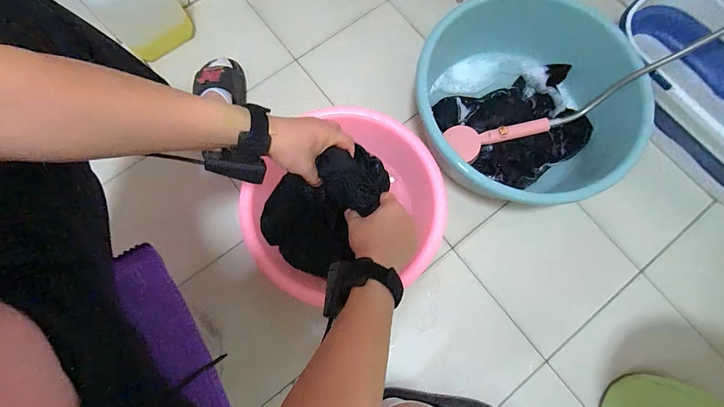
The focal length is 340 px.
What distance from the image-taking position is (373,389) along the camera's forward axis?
0.295m

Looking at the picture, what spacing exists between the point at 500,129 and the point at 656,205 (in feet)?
1.362

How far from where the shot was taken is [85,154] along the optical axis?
292mm

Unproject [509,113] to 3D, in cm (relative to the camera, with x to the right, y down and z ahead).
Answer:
(34.4, -21.0, 78.9)

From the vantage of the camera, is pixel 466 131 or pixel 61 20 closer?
pixel 61 20

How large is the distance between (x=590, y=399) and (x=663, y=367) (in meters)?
0.172

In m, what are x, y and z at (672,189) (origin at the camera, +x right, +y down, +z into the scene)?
(0.716, -0.031, 0.782)

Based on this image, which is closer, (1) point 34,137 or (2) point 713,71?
(1) point 34,137

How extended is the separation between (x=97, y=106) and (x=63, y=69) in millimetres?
33

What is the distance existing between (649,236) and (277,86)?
0.943m

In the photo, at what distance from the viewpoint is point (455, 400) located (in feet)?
2.232

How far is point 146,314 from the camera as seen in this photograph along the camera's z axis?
50.4cm

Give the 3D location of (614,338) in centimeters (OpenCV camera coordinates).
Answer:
(54.1, 28.8, 72.7)

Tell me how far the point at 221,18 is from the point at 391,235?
0.857 m

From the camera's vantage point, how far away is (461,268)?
73.7cm

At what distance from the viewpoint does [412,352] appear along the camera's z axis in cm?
68.8

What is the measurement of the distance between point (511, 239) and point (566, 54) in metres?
0.444

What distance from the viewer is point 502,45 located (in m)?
0.798

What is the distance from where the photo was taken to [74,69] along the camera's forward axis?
272 mm

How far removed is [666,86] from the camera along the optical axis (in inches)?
26.34

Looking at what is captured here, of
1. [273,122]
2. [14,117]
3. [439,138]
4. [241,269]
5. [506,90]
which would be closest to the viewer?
[14,117]

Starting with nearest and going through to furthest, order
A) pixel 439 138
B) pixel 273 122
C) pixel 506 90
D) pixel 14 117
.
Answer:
pixel 14 117 < pixel 273 122 < pixel 439 138 < pixel 506 90

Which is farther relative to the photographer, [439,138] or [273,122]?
[439,138]
